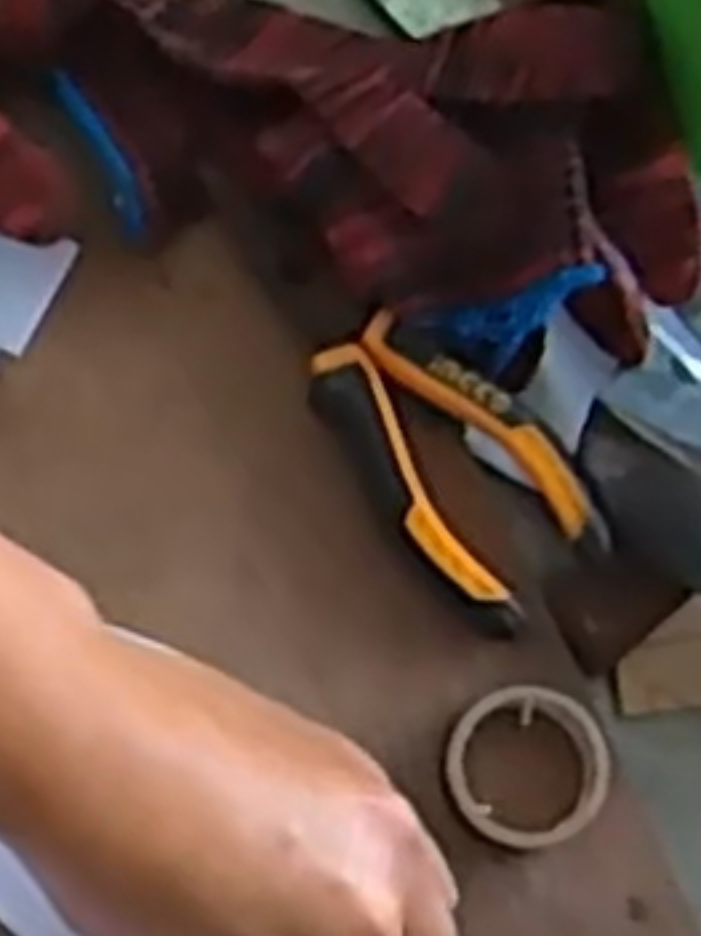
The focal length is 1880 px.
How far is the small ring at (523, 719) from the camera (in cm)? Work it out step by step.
Endpoints: (440, 769), (613, 769)
Real size: about 4.8 cm
Size in the image = 613 - 440 = 173 px
Depth = focal length * real size / size in the image = 1880 * 4.8 / 173 = 52.2 cm
